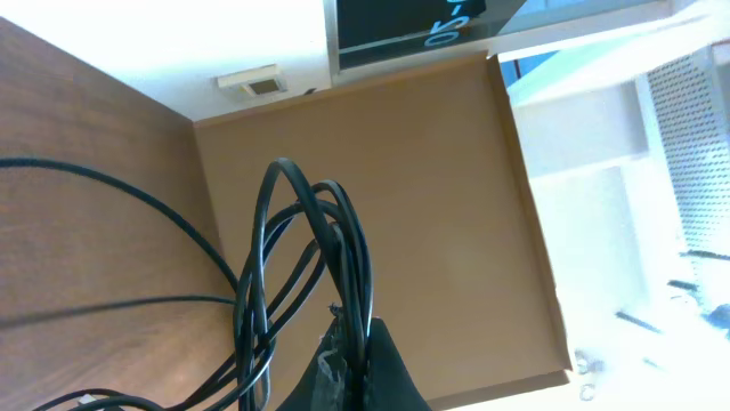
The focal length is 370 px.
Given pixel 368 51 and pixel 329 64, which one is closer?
pixel 329 64

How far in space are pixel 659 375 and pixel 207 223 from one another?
2.55m

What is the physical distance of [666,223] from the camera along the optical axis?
6.397ft

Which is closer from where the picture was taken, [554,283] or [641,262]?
[554,283]

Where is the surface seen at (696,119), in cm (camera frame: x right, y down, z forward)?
(143.8, -38.0, 159.7)

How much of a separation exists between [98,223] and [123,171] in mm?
113

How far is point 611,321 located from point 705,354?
42.6 cm

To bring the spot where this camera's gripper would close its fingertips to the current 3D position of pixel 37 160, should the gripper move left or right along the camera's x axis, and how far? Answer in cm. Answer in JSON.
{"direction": "left", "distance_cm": 36.6}

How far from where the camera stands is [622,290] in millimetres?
2235

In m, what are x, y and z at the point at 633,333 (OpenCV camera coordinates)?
(1.599, 0.762, 2.193)

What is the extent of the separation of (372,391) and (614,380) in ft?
8.97

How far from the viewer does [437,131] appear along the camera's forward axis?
0.93 m

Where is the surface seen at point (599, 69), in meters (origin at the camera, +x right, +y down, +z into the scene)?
(0.948, -0.559, 1.492)

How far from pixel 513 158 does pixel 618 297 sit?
1.88 metres

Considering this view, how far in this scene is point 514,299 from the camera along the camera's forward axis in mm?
904

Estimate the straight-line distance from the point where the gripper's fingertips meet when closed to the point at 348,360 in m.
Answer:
0.03

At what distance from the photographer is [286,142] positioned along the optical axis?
937 mm

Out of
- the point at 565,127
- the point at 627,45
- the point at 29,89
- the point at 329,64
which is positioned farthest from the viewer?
the point at 565,127

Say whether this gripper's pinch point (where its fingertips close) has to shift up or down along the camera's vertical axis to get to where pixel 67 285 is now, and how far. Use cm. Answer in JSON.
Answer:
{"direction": "down", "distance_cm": 5.5}

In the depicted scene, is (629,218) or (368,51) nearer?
(368,51)

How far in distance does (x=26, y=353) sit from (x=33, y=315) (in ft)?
0.12

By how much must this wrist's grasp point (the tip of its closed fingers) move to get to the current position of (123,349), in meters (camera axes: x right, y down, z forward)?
(-0.312, 0.151, 0.377)

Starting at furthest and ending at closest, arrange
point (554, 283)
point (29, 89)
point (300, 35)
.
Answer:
1. point (554, 283)
2. point (300, 35)
3. point (29, 89)

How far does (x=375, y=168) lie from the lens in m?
0.92

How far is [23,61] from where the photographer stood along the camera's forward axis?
42.2cm

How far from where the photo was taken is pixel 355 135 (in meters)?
0.93

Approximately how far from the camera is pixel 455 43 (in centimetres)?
98.6
